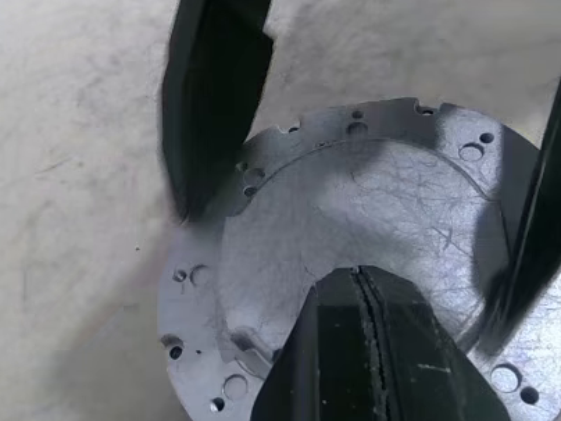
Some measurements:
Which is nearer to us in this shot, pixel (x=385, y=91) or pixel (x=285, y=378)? pixel (x=285, y=378)
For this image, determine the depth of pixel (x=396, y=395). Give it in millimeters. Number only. 61
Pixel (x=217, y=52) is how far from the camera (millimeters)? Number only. 129
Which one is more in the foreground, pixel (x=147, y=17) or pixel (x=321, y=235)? pixel (x=321, y=235)
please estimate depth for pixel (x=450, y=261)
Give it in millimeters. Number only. 107
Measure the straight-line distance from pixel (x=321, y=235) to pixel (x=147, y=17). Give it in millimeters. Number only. 164
